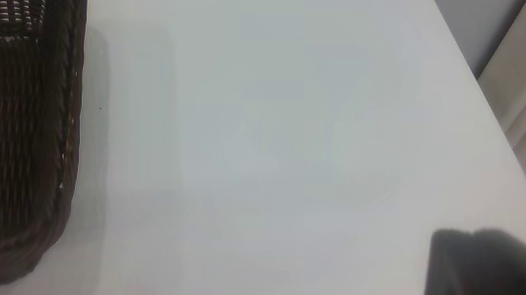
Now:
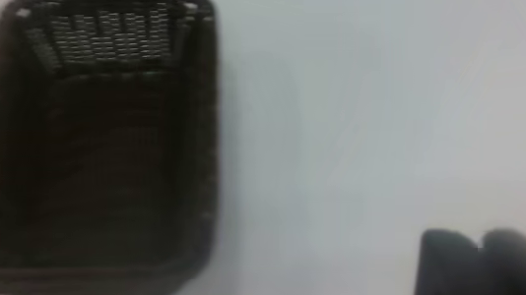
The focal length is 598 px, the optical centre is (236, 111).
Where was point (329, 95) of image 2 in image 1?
[205, 69]
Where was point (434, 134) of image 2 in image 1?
[307, 109]
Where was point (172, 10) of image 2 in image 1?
out of view
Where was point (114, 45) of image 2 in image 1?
out of view
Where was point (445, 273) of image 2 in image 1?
on the gripper
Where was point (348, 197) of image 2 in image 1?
[219, 171]
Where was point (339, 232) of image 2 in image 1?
[208, 206]
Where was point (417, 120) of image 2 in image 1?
[290, 95]
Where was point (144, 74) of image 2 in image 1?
[2, 39]
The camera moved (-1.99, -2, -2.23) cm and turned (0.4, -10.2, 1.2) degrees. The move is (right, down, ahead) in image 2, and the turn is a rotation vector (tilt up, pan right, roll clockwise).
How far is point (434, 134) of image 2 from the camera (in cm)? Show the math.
Same point in image 1: (307, 109)
Lens distortion: small
Corrected for the turn = (307, 109) rotated by (-0.4, 10.2, -1.2) degrees = (418, 110)
Disparity in y = 110 − 134 = -24 px
Pixels from centre = 110 − 111 = -1 px
Depth = (focal length × move down − pixels from centre × move ahead) ÷ disparity = (598 × (-2) − (-1) × (-2.23)) ÷ (-24) = (-1196 − 2.23) ÷ (-24) = -1198.23 ÷ (-24) = 49.9 cm
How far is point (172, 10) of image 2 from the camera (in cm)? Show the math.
Same point in image 1: out of view, so can't triangulate
Depth ≈ 52.2 cm
